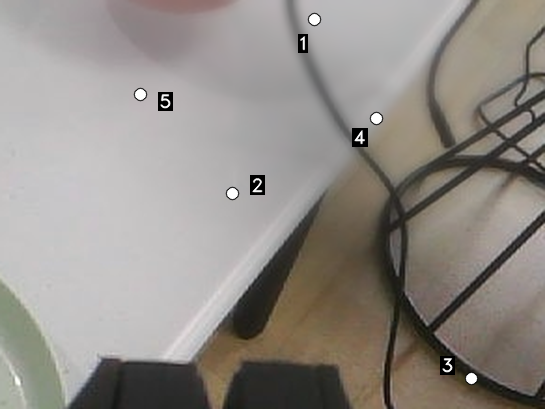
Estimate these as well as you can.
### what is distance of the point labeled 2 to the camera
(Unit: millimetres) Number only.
445

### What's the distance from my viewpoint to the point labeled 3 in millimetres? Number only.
1385

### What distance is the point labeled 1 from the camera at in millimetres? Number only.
542

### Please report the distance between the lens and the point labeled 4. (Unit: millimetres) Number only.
507

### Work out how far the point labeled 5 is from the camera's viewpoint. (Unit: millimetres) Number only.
467

